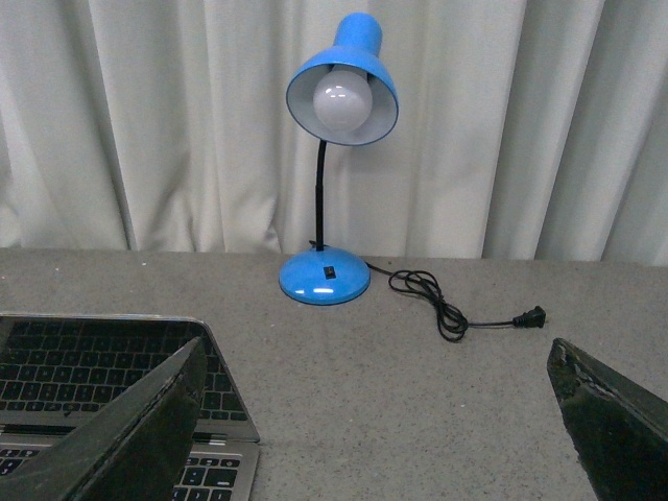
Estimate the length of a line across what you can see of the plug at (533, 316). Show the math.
Real size: about 3.6 cm
Edges: (517, 316), (545, 316)
Size in the image = 545 - 517 = 28 px
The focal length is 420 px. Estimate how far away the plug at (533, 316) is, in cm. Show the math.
Depth = focal length * real size / size in the image = 420 * 3.6 / 28 = 54.0 cm
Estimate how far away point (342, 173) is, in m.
0.631
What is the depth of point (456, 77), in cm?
56.8
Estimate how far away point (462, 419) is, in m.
0.421
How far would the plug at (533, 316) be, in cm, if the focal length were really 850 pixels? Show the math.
Depth = focal length * real size / size in the image = 850 * 3.6 / 28 = 109.3 cm
